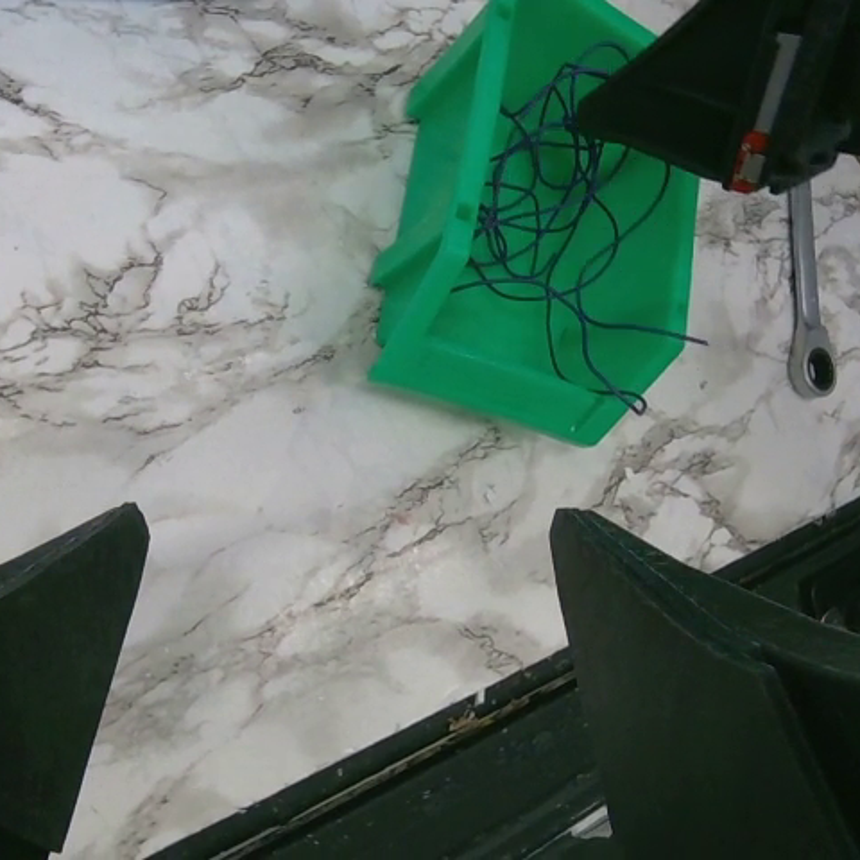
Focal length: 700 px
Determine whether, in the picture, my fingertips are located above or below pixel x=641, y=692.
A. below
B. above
B
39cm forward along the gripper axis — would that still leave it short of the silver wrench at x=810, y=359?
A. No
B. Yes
A
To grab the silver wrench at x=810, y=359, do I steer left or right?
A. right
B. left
A
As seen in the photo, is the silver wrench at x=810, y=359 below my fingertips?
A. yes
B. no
B
